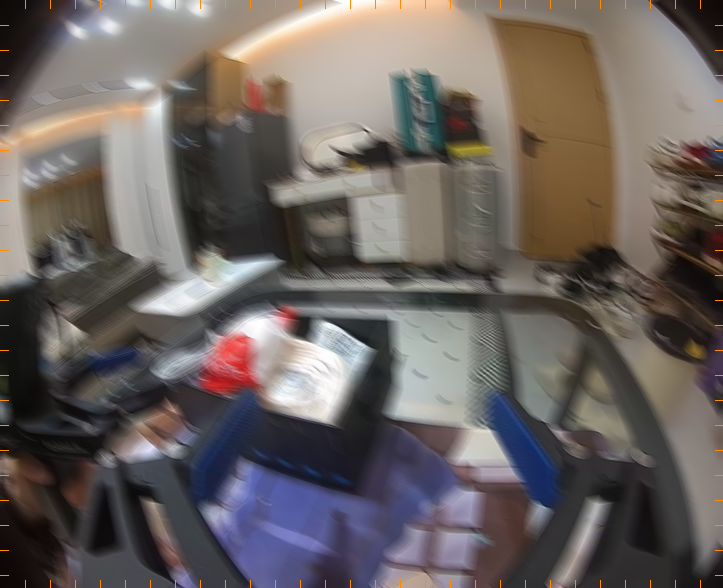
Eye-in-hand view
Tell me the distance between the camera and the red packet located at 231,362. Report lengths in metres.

roughly 0.15 m

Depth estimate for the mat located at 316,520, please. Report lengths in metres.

roughly 0.14 m

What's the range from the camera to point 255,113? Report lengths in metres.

roughly 1.61 m

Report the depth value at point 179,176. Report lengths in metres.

roughly 2.09 m

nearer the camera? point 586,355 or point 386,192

point 586,355

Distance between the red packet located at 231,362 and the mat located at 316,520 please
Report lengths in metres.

roughly 0.11 m

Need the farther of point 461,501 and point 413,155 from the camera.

point 413,155

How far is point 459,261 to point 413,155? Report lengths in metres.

roughly 0.76 m

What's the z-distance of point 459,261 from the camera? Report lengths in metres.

roughly 1.73 m

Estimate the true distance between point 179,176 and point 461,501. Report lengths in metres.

roughly 3.25 m

